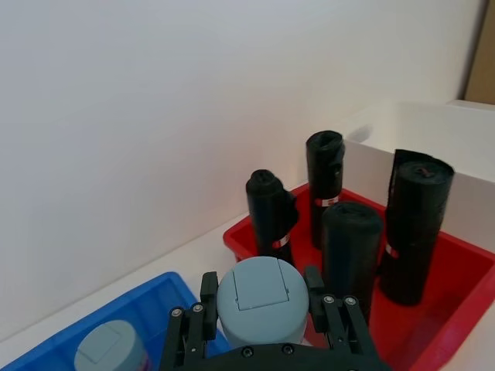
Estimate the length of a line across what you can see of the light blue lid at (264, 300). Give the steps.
True size ≈ 5.0 cm
Endpoints: (217, 304), (308, 297)
Size in the image = √((308 − 217)² + (304 − 297)²) = 91 px
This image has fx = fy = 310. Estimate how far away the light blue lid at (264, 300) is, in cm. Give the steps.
Distance = focal length × true size ÷ size in the image = 310 × 5.0 ÷ 91 = 17.0 cm
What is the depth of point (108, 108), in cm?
33.7
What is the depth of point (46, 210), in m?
0.34
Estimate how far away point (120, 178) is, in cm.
37.3
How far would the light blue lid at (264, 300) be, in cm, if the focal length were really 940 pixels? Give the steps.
Distance = focal length × true size ÷ size in the image = 940 × 5.0 ÷ 91 = 51.6 cm
